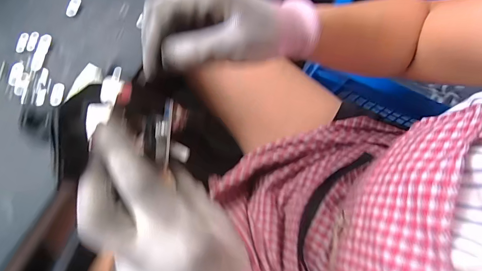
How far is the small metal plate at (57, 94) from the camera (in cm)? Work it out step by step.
Edge pixels: (59, 82), (54, 106)
Physical size ≈ 2.7 cm
Size in pixels = √((59 - 54)² + (106 - 82)²) = 25 px
Focal length ≈ 300 px
Distance from the camera = focal length × physical size / size in pixels = 300 × 2.7 / 25 = 32.4 cm
